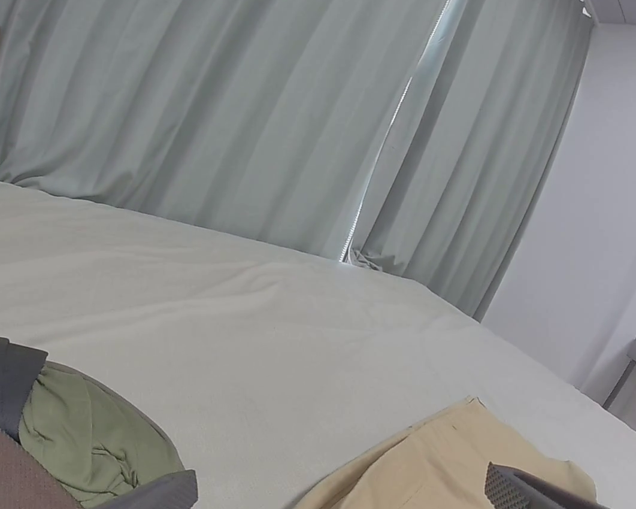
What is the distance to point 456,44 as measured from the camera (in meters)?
1.29

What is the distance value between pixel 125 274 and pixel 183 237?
1.269 feet

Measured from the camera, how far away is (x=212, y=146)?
3.440ft

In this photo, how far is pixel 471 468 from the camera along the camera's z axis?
0.28 metres

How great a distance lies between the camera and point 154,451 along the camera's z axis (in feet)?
0.58

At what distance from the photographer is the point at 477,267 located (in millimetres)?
1906

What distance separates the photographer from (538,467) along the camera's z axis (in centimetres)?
31.8

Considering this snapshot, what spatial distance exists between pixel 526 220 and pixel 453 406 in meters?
2.04

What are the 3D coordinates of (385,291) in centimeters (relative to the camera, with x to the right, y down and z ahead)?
(24.8, 13.1, 112.2)

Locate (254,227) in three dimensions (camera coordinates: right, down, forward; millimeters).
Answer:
(-245, -110, 1216)

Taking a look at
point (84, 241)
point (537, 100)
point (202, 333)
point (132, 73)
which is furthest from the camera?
point (537, 100)

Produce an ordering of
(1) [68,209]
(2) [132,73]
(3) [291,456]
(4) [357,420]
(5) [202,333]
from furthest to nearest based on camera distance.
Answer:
(2) [132,73] > (1) [68,209] > (5) [202,333] > (4) [357,420] > (3) [291,456]

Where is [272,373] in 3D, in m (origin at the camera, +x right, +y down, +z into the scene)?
(-0.060, 0.150, 0.373)

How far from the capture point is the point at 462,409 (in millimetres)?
418

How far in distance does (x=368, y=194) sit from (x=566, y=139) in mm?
1689

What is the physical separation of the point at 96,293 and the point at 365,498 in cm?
43.2

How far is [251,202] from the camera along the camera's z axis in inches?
46.44

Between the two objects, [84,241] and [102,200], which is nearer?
[84,241]

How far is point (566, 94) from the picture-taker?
1.73 m

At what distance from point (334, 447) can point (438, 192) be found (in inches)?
58.11

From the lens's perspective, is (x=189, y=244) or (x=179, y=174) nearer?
(x=189, y=244)

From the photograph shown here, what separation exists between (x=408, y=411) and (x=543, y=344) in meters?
1.92

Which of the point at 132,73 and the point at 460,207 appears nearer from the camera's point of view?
the point at 132,73
